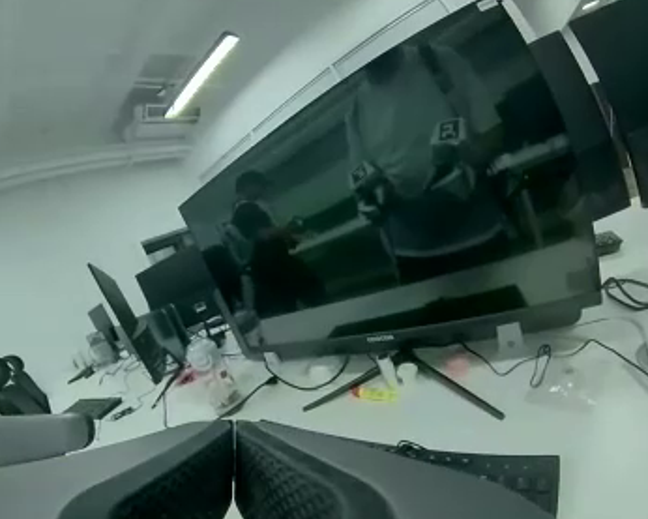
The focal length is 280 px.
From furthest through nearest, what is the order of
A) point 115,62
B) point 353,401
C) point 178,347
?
1. point 115,62
2. point 178,347
3. point 353,401

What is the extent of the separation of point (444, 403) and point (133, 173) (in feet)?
13.545

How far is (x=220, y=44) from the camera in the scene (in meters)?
2.134

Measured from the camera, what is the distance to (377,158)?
0.366 m

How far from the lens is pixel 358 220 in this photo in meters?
0.404

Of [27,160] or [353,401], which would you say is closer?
[353,401]

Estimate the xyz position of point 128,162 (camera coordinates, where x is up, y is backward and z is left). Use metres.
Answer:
(1.339, -2.983, 2.441)

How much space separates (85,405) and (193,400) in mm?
686

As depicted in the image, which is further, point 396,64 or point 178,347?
point 178,347

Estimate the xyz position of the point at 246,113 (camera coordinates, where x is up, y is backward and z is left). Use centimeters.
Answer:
(185.7, -327.5, 88.5)

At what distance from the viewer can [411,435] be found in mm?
366

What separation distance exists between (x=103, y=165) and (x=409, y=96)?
3733mm

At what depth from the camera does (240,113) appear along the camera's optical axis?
331.1 cm

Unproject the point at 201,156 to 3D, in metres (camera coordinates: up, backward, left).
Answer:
(1.564, -3.782, 1.728)

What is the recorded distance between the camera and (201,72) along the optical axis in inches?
91.38

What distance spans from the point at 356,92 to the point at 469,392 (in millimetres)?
428

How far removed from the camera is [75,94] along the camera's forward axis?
2034 mm

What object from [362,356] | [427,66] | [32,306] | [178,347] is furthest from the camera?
[32,306]

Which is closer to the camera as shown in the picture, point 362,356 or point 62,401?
point 362,356

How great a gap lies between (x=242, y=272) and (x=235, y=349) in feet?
1.716

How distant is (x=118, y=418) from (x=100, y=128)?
3.731 metres

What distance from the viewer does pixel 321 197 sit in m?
0.414

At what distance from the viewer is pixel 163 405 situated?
0.687 metres
